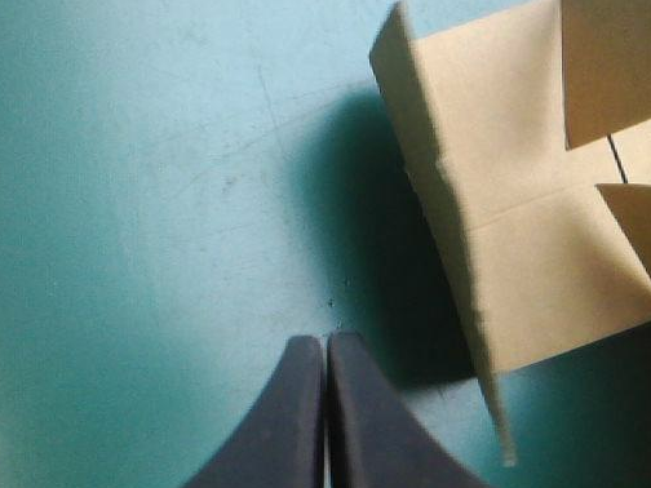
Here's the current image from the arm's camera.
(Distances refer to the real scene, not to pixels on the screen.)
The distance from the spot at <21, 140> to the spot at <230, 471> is 27.4 cm.
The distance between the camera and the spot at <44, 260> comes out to 29.6 cm.
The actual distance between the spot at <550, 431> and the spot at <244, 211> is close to 19.7 cm.
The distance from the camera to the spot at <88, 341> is 29.5 cm.
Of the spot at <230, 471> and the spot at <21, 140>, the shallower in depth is the spot at <230, 471>.
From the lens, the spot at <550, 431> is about 34.3 cm away.
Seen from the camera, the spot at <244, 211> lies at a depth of 32.3 cm.
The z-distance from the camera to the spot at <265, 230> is 32.4 cm.
